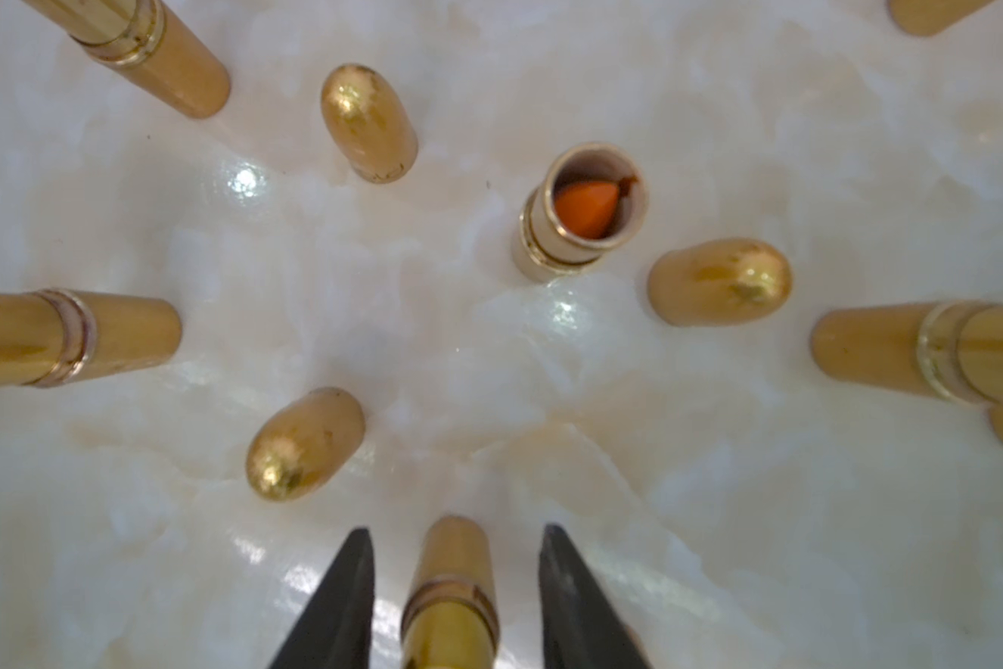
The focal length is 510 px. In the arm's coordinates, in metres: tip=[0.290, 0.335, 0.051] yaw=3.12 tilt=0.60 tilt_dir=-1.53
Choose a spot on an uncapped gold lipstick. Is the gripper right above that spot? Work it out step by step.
Uncapped gold lipstick: pixel (450, 614)
Going straight down, the gripper lands at: (459, 553)
Gap right in the image ~ -0.002 m
Gap up in the image ~ -0.005 m
Image right, in the arm's axes = (cos(yaw), sin(yaw)) = (cos(3.12), sin(3.12)) = (-1.000, 0.022)
Image up, in the arm's axes = (-sin(yaw), cos(yaw)) = (-0.022, -1.000)
Move = gap right * image right + gap up * image up = -0.002 * (-1.000, 0.022) + (-0.005) * (-0.022, -1.000) = (0.002, 0.005) m
Goal = tip + move = (0.290, 0.335) + (0.002, 0.005) = (0.292, 0.340) m
Distance to move = sqrt(0.002**2 + 0.005**2) = 0.005 m
Lined up (within 0.02 m)? 0.005 < 0.02, so yes
